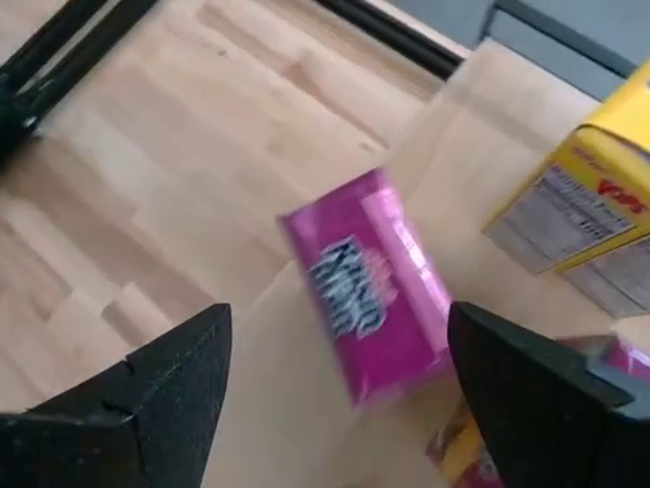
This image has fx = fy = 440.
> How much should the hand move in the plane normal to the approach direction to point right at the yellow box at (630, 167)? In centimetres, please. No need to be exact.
right 9, up 3
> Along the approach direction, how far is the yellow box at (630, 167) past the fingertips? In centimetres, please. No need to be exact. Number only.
4
